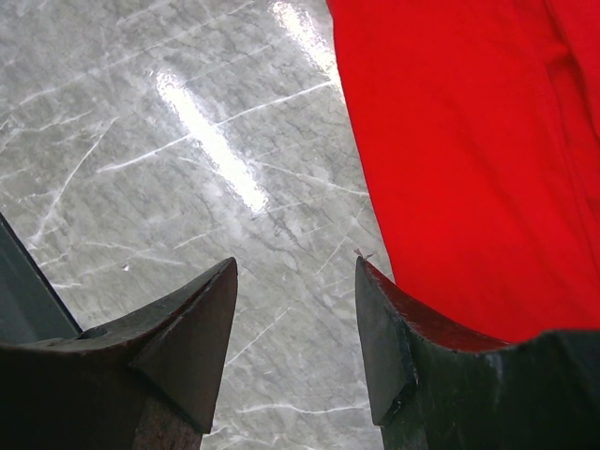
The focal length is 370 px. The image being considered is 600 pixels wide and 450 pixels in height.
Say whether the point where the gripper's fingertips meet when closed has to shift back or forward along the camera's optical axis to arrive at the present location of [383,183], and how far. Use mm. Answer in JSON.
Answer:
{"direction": "forward", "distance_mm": 97}

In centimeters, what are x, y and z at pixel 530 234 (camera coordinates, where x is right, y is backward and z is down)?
(14.0, -22.9, 0.7)

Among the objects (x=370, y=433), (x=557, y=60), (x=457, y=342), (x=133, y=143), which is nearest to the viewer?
(x=457, y=342)

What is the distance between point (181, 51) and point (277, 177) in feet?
0.407

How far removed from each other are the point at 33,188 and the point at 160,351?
1.078ft

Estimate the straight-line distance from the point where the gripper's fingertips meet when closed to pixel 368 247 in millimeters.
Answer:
119

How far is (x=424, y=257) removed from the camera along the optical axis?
0.244 metres

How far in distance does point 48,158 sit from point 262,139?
0.195 meters

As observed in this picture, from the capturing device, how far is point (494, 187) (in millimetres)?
231

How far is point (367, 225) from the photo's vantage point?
0.258 meters

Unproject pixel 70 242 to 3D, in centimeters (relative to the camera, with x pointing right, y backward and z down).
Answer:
(-20.4, -31.5, 1.6)

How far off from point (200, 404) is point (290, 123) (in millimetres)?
206

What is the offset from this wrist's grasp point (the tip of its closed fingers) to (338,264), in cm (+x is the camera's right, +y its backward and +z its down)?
(2.8, -11.5, 1.1)

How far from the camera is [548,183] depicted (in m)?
0.222

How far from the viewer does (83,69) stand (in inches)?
11.85

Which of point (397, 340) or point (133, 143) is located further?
point (133, 143)

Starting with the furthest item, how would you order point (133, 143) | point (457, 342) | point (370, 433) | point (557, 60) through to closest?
point (133, 143) > point (370, 433) > point (557, 60) > point (457, 342)

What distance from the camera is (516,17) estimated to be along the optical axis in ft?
0.711

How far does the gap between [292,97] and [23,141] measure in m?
0.245

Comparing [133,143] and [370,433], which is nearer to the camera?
[370,433]

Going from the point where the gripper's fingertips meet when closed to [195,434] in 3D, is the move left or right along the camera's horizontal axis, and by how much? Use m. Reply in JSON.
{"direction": "left", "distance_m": 0.024}

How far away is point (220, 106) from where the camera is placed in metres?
0.276

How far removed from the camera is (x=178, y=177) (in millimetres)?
288

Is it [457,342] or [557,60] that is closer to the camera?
[457,342]

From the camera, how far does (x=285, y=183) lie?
0.269 metres

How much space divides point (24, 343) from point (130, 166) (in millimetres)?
193

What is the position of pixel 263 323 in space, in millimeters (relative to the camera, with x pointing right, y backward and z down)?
(-33, -280, 76)
